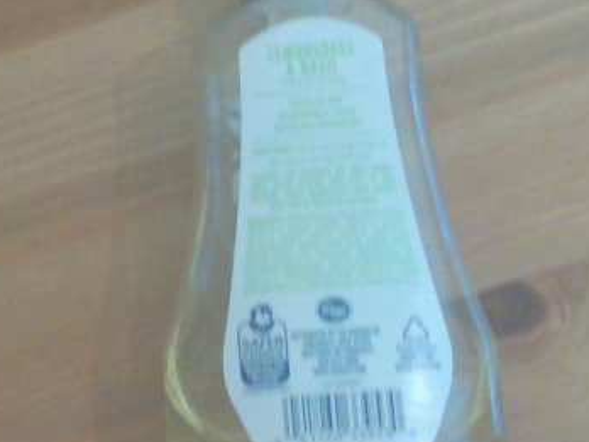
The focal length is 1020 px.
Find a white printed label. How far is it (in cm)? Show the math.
Pixel: (337, 349)
Opposite edges: (236, 243), (417, 229)
Size in pixels = √((417 − 236)² + (243 − 229)²) = 182 px
True size ≈ 3.8 cm
Depth = focal length × true size / size in pixels = 1020 × 3.8 / 182 = 21.3 cm
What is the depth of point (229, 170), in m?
0.23
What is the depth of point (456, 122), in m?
0.27
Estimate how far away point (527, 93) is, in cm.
26.6
